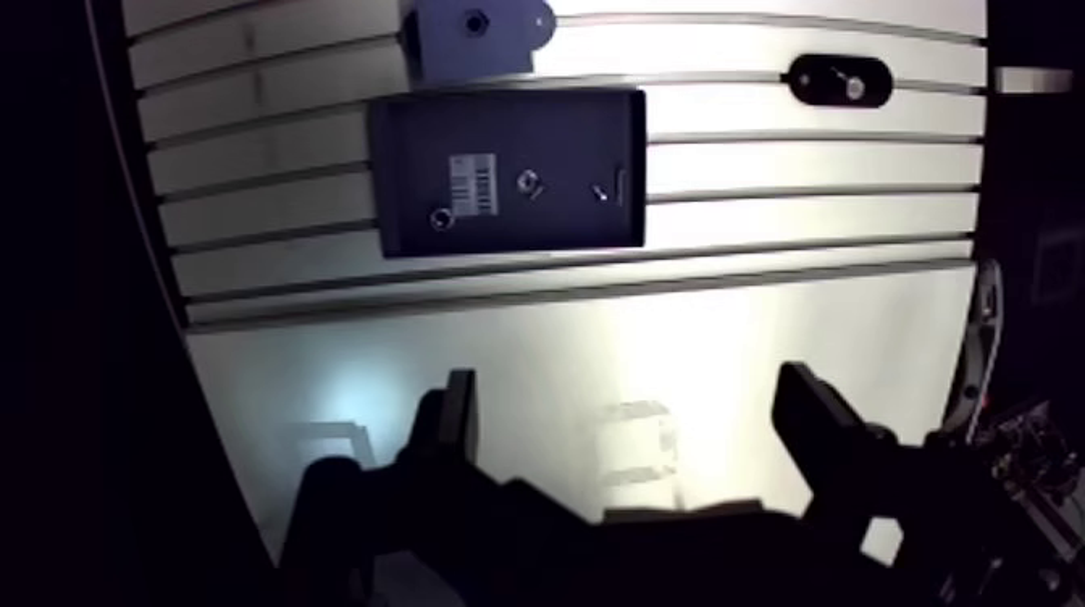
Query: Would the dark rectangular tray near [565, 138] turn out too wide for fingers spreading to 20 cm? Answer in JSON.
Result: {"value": false}
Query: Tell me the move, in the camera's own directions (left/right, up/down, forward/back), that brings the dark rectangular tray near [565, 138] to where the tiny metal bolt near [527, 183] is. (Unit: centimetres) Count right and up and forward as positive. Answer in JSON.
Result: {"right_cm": -3.0, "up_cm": -3.4, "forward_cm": 1.4}
